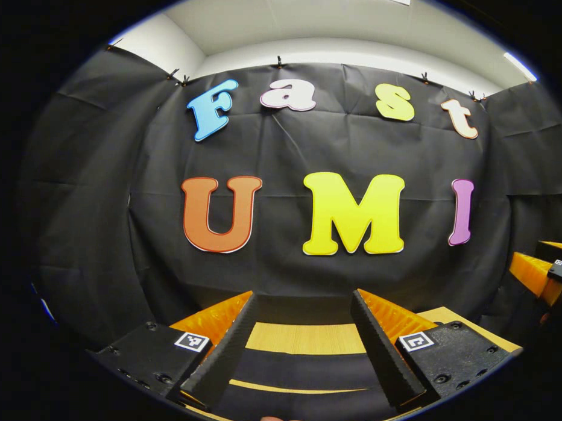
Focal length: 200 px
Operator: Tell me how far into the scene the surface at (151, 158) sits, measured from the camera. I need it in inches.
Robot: ~28.3 inches.
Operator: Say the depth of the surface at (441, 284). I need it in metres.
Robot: ~0.552 metres.
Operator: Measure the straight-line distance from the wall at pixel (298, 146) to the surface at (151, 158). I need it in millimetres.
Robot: ~675 millimetres.
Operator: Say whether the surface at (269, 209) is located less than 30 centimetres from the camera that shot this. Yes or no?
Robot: No.
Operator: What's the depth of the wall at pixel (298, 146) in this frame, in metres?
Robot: ~0.659 metres.
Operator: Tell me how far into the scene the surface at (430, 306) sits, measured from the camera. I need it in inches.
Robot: ~21.7 inches.
